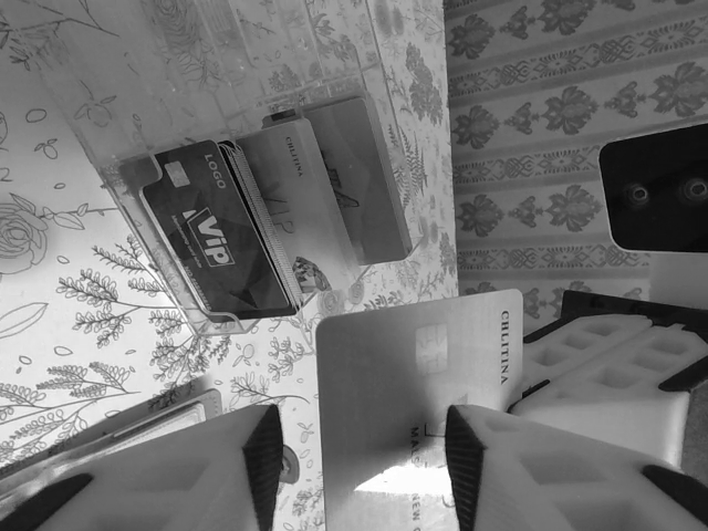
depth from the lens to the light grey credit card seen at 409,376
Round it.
9 centimetres.
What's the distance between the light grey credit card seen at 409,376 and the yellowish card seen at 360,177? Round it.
14 centimetres.
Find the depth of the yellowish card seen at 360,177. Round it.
21 centimetres.
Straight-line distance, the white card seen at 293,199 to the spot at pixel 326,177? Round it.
2 centimetres.
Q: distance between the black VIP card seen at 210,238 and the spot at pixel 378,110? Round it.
28 centimetres.
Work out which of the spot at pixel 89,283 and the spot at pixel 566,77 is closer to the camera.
The spot at pixel 89,283.
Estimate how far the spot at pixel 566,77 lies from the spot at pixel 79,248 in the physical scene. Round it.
66 centimetres.
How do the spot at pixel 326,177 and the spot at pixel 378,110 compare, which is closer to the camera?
The spot at pixel 326,177.
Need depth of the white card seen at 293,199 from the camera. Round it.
20 centimetres.
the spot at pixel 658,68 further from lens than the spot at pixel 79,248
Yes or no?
Yes.
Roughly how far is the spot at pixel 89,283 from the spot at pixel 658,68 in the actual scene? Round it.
69 centimetres.
